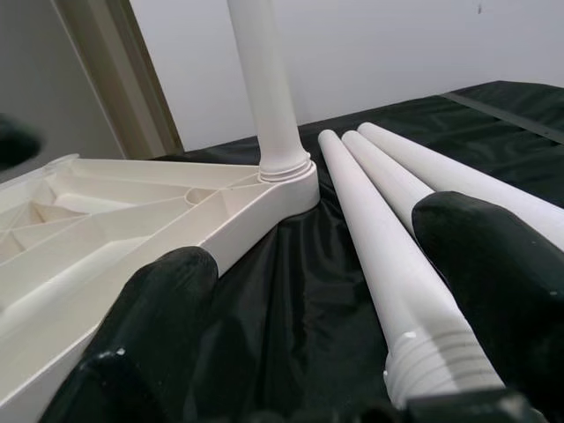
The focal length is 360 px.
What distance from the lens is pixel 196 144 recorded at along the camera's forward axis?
0.57m

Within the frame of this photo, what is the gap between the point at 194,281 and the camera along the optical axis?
3.22 inches

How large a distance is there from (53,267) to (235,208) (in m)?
0.15

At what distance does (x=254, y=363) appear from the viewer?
16.1 cm

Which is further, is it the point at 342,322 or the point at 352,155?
the point at 352,155

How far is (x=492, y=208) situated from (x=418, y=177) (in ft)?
0.61

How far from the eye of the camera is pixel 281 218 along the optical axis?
0.28m

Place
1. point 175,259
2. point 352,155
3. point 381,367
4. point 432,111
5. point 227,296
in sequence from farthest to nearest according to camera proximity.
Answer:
point 432,111 → point 352,155 → point 227,296 → point 381,367 → point 175,259

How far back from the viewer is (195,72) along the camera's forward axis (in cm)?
52.9

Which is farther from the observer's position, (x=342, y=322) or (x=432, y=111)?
(x=432, y=111)

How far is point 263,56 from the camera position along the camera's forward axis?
0.806 ft

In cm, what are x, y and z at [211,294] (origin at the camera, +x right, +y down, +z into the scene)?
(-1.8, 2.2, 9.0)

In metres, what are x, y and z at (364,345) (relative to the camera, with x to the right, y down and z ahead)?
(0.037, 0.063, 0.161)

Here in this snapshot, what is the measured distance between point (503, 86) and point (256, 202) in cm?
47.4

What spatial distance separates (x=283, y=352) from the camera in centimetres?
16.5

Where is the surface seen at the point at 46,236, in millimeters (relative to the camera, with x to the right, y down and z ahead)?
(-191, 24, 288)

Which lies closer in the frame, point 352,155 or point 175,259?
point 175,259

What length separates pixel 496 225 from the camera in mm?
71

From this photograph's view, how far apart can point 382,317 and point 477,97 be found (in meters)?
0.50

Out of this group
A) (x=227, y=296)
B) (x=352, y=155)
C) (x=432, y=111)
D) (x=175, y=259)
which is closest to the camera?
(x=175, y=259)

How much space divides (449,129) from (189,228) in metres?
0.33

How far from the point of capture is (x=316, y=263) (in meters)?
0.23
